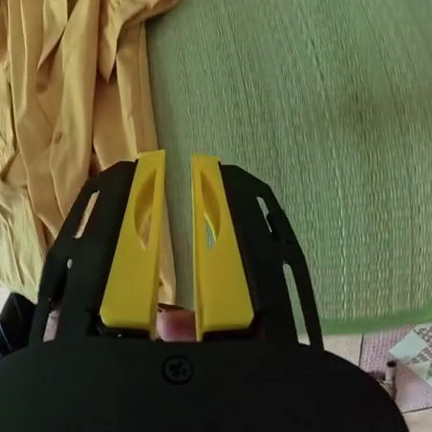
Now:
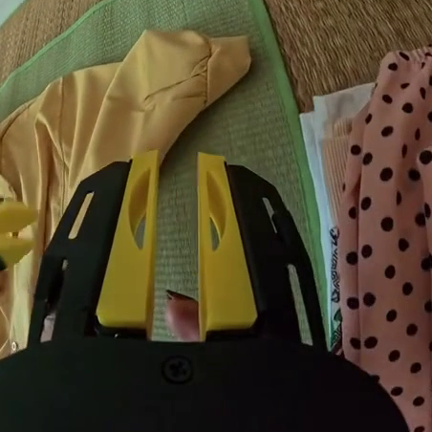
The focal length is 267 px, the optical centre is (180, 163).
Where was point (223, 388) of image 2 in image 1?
on the gripper
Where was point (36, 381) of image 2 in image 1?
on the gripper
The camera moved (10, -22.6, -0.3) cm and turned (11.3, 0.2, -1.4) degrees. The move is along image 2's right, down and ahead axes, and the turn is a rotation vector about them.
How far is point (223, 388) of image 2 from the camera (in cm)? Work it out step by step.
In image 1: it moves with the camera, so can't triangulate
Depth ≈ 4.1 cm
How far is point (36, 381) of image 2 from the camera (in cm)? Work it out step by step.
In image 1: it moves with the camera, so can't triangulate
Depth ≈ 3.9 cm
